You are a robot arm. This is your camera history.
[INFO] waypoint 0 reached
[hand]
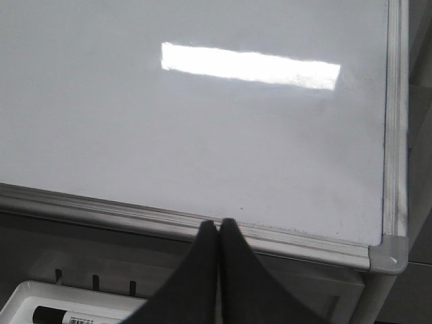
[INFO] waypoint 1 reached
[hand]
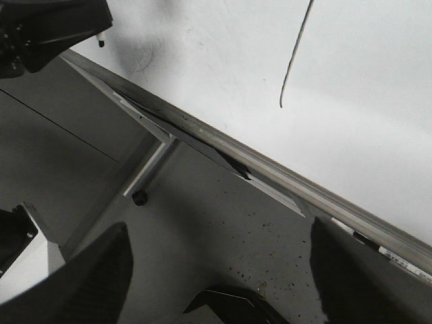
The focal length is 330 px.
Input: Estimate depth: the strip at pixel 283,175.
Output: 290 mm
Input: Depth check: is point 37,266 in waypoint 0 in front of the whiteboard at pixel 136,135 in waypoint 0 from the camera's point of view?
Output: Nope
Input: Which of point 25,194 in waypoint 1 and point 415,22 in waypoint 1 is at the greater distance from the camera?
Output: Point 25,194 in waypoint 1
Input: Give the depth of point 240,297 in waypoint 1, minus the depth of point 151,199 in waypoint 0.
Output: 697 mm
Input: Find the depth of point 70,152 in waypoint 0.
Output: 282 mm
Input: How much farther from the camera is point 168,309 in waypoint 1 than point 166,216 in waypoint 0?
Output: 893 mm
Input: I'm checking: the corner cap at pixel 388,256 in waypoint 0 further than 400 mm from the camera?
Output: Nope
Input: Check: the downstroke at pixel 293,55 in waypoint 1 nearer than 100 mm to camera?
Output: Nope
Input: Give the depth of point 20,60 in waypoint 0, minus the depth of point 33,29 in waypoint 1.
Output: 52 mm
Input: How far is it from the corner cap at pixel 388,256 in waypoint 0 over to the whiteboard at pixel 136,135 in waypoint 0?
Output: 229 mm
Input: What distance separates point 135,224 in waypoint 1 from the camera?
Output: 1371 mm
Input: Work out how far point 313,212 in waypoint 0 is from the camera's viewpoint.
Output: 277 mm
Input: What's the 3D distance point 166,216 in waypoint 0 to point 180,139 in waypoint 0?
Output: 67 mm
